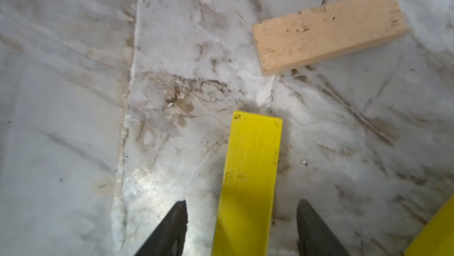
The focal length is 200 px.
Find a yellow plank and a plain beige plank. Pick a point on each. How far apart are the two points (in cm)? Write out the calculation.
Yellow plank: pixel (250, 183), depth ~ 10.8 cm
Plain beige plank: pixel (329, 31), depth ~ 11.9 cm
Difference in the image plane ~ 9.4 cm
Depth difference = 11.9 - 10.8 = 1.1 cm
Distance = sqrt(difference in the image plane**2 + depth difference**2) = sqrt(9.4**2 + 1.1**2) = 9.5 cm
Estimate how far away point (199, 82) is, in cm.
13.2
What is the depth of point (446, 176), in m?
0.116
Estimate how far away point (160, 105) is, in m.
0.131
